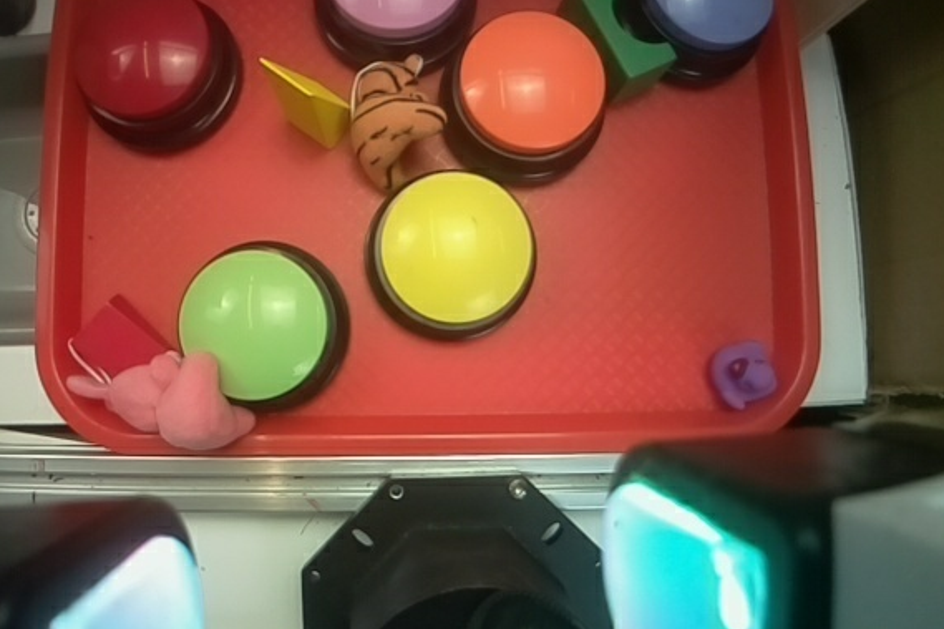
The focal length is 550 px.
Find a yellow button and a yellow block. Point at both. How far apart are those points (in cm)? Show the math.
Yellow button: at (453, 248), depth ≈ 25.5 cm
Yellow block: at (309, 100), depth ≈ 23.6 cm
Gap in the image plane ≈ 8.9 cm
Depth gap = 25.5 - 23.6 = 1.9 cm
Distance = √(gap in the image plane² + depth gap²) = √(8.9² + 1.9²) = 9.1 cm
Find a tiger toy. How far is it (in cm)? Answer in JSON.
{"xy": [392, 120], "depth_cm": 24.5}
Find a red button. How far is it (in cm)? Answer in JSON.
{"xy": [151, 53], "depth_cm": 25.5}
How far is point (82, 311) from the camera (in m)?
0.284
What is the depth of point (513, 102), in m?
0.258
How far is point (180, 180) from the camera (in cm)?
28.6
